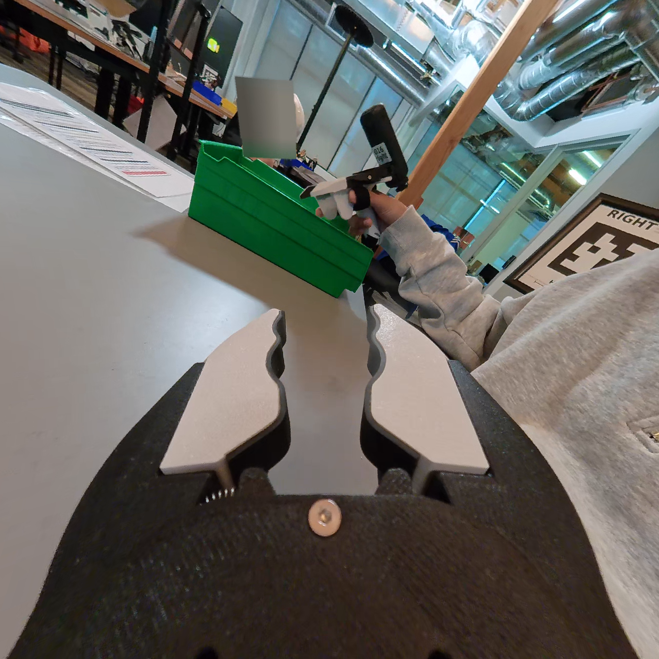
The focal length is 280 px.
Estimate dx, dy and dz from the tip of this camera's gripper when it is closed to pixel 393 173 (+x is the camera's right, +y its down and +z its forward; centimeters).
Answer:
(10.4, -24.1, 30.1)

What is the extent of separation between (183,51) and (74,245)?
1.326 metres

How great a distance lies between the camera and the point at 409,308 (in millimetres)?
1930

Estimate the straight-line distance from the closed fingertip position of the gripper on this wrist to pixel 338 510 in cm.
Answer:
10.3

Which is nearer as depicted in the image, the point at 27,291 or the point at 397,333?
the point at 397,333

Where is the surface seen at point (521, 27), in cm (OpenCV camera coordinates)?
(140.6, -221.7, 202.9)

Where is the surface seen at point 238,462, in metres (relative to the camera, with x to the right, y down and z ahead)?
(-0.021, 0.031, 0.064)

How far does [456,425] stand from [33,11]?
261.7cm

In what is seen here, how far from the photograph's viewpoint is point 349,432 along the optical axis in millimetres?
245

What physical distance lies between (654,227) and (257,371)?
960 mm

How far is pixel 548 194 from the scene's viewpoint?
3804 millimetres

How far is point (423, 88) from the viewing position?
16.341 feet

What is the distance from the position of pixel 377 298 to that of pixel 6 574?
6.137 ft

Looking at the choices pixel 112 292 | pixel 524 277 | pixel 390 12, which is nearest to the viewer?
pixel 112 292

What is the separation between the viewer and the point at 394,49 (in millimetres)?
4413

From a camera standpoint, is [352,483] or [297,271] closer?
[352,483]

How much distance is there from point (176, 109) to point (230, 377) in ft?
12.999

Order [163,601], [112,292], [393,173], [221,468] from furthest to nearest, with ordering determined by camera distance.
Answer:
[393,173] → [112,292] → [221,468] → [163,601]

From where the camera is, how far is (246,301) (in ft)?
1.053

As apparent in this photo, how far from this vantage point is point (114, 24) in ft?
6.352

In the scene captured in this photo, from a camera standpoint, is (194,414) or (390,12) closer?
(194,414)

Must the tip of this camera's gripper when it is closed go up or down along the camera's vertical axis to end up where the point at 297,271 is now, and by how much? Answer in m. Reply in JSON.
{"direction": "up", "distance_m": 0.086}

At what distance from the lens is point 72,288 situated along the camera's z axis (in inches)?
8.03

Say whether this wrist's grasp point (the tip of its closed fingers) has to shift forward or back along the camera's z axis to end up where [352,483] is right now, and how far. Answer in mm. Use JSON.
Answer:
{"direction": "forward", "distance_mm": 61}

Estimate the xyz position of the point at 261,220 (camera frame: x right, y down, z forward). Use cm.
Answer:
(-10.2, -16.1, 41.1)

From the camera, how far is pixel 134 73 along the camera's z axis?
2.036 m

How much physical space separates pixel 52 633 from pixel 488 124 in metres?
5.925
